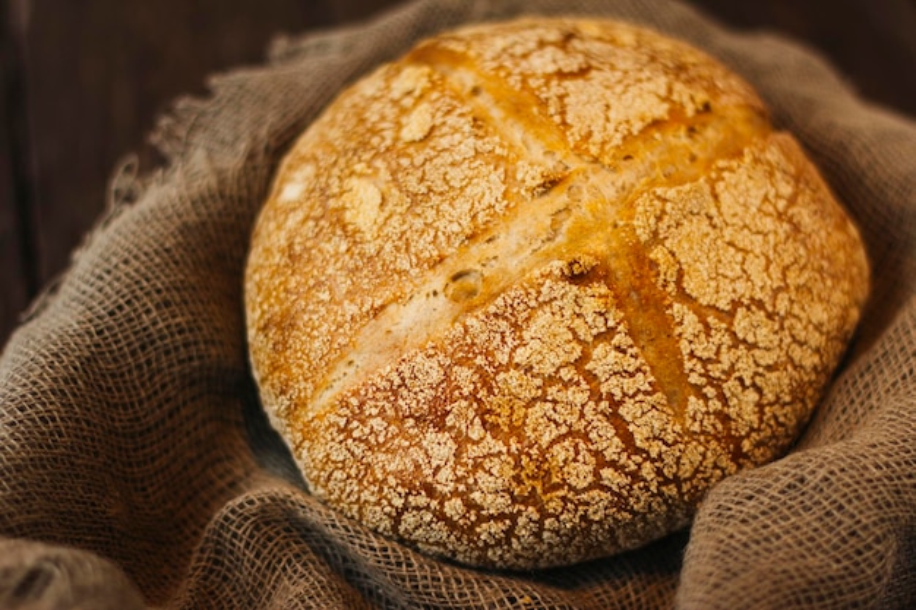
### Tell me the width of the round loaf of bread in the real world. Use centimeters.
21.5 cm

